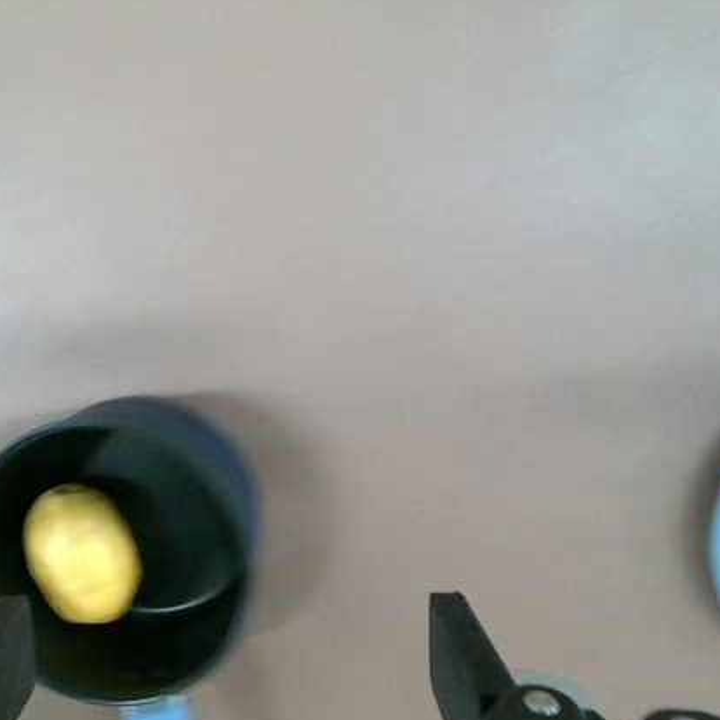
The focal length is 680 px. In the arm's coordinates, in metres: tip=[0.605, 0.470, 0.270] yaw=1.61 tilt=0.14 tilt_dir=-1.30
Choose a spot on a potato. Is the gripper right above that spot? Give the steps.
Potato: pixel (80, 546)
Going straight down, the gripper lands at: (314, 386)
Gap right in the picture: about -0.137 m
Gap up in the picture: about -0.088 m
Picture right, in the arm's axes = (cos(yaw), sin(yaw)) = (cos(1.61), sin(1.61)) = (-0.039, 0.999)
Picture up, in the arm's axes = (-sin(yaw), cos(yaw)) = (-0.999, -0.039)
Move = gap right * picture right + gap up * picture up = -0.137 * (-0.039, 0.999) + (-0.088) * (-0.999, -0.039) = (0.093, -0.133) m
New position = tip + move = (0.605, 0.470) + (0.093, -0.133) = (0.698, 0.337) m
Distance to move = sqrt(0.093^2 + (-0.133)^2) = 0.162 m
Lined up (within 0.02 m)? 0.162 >= 0.02, so no
